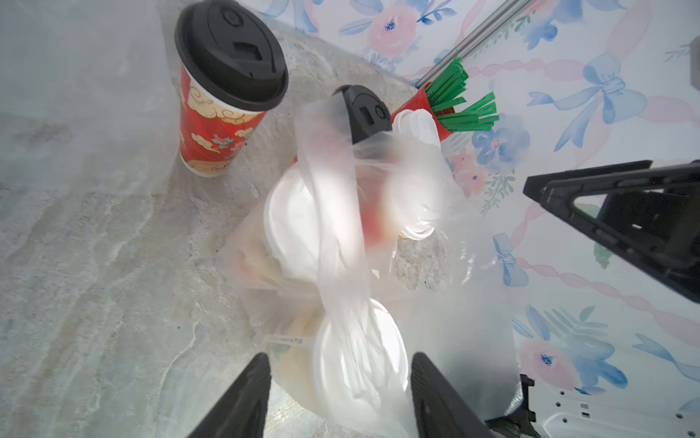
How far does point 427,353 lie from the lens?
396 millimetres

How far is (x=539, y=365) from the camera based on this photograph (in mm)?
651

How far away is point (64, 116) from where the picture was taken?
25.4cm

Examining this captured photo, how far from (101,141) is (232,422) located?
1.113 ft

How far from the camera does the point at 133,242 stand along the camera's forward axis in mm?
263

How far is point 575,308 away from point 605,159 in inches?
12.78

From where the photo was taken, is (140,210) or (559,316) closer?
(140,210)

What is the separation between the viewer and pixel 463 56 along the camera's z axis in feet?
2.353

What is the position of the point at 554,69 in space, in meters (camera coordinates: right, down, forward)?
(0.497, -0.339, 0.578)

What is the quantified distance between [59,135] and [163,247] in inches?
5.56

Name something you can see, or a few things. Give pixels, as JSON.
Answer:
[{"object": "clear plastic carrier bag", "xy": [336, 227]}]

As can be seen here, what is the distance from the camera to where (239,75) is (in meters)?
0.185

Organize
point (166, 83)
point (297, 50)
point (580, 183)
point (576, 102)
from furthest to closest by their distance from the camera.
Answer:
point (576, 102), point (297, 50), point (166, 83), point (580, 183)

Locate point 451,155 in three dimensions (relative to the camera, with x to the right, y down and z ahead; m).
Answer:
(0.344, -0.203, 0.789)

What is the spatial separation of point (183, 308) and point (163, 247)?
0.224 ft

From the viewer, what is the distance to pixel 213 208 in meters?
0.320

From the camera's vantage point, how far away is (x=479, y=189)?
28.69 inches

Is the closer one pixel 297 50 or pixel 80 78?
pixel 80 78
